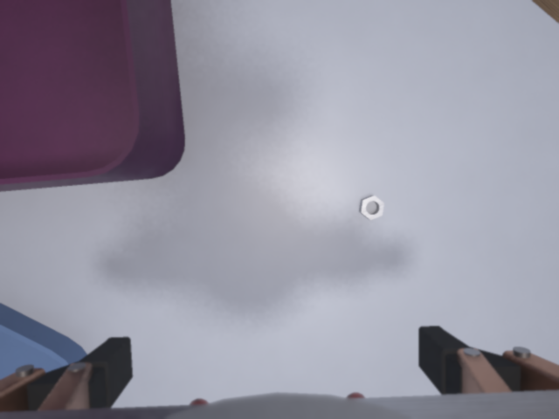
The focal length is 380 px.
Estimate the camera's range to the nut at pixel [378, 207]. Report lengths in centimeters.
I'd say 22.6 cm.
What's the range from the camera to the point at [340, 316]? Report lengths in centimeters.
Estimated at 23.5 cm.
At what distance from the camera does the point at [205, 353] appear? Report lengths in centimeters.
23.5 cm from the camera.
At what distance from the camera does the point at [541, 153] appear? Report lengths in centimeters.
It's about 23.1 cm away.
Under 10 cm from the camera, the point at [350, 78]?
no
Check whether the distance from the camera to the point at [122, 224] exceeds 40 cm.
no
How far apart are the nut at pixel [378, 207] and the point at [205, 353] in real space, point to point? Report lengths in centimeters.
I get 14.1 cm.
